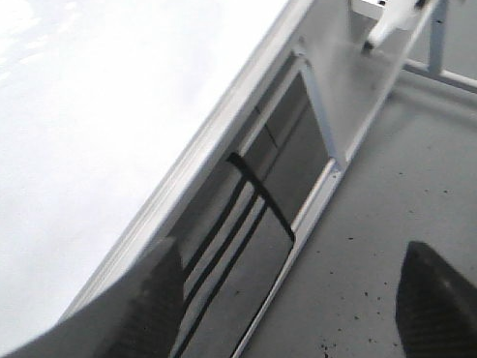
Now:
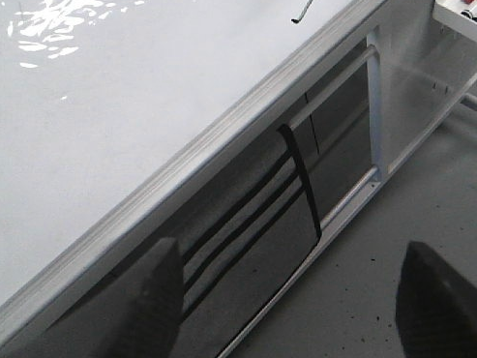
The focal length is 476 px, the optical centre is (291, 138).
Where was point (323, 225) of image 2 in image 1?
[295, 228]
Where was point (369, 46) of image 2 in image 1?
[298, 55]
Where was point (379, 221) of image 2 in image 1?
[349, 200]
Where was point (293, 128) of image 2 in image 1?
[243, 153]
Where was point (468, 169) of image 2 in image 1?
[421, 132]
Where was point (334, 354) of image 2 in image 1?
[333, 338]
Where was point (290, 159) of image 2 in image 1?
[247, 183]
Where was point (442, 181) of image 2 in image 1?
[399, 148]
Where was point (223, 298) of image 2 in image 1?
[213, 327]
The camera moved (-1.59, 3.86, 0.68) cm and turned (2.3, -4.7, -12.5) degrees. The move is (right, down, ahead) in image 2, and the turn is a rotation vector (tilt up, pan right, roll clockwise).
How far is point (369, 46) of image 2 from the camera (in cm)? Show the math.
Match in image 1: (298, 55)
Lens distortion: small
With the camera's turn undone = (298, 55) rotated by (-2.3, 4.7, 12.5) degrees = (352, 82)
Parallax in y = 82 - 46 = 36 px
Pixels from centre = 82 - 138 = -56 px
Depth = (focal length * move down - pixels from centre * move ahead) / parallax = (476 * 3.86 - (-56) * 0.68) / 36 = (1837.36 - (-38.08)) / 36 = 1875.44 / 36 = 52.1 cm
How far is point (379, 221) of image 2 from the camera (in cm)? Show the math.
Match in image 1: (349, 200)
Lens distortion: small
With the camera's turn undone = (349, 200) rotated by (-2.3, 4.7, 12.5) degrees = (372, 236)
Parallax in y = 236 - 221 = 15 px
Pixels from centre = 236 - 138 = 98 px
Depth = (focal length * move down - pixels from centre * move ahead) / parallax = (476 * 3.86 - 98 * 0.68) / 15 = (1837.36 - 66.64) / 15 = 1770.72 / 15 = 118.0 cm
